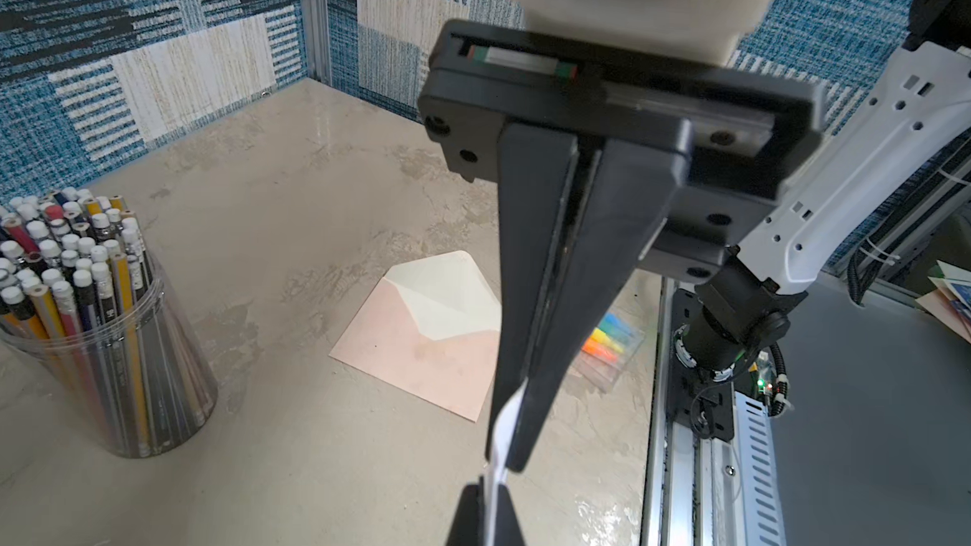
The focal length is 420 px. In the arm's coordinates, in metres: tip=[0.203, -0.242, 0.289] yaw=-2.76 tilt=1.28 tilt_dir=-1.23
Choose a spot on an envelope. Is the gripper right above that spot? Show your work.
Envelope: at (420, 336)
Going straight down, the gripper lands: below the picture
Error right in the picture: about -0.027 m
Error up in the picture: about 0.252 m
Picture right, in the arm's axes = (cos(yaw), sin(yaw)) = (cos(-2.76), sin(-2.76)) = (-0.928, -0.372)
Picture up, in the arm's axes = (-sin(yaw), cos(yaw)) = (0.372, -0.928)
Move = error right * picture right + error up * picture up = -0.027 * (-0.928, -0.372) + 0.252 * (0.372, -0.928) = (0.119, -0.224) m
Goal = tip + move = (0.203, -0.242) + (0.119, -0.224) = (0.322, -0.466) m
Length of the move = sqrt(0.119^2 + (-0.224)^2) = 0.254 m
Lined up (within 0.02 m)? 0.254 >= 0.02, so no
